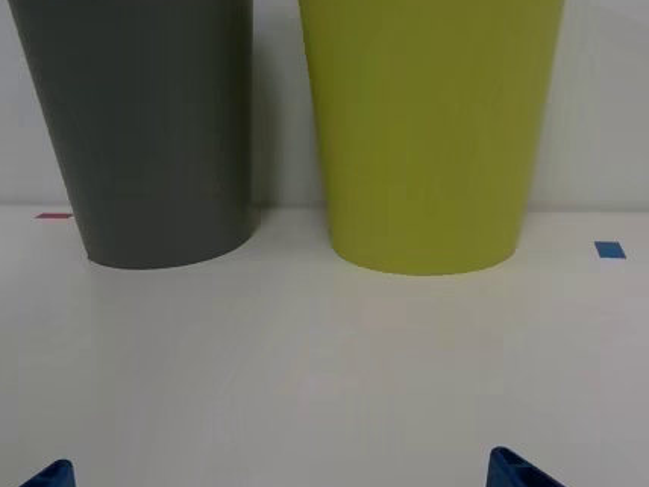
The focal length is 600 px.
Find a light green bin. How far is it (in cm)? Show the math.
Location: (429, 100)
Opposite edges: (314, 115), (548, 87)
Apparent span = sqrt((548 - 314)**2 + (115 - 87)**2) = 236 px
Physical span ~ 16.8 cm
Distance = focal length * physical span / apparent span = 600 * 16.8 / 236 = 42.7 cm
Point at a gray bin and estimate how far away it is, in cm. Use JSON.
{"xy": [149, 116], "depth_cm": 44.6}
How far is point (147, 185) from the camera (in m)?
0.471
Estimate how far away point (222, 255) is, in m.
0.525
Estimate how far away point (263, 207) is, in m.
0.658
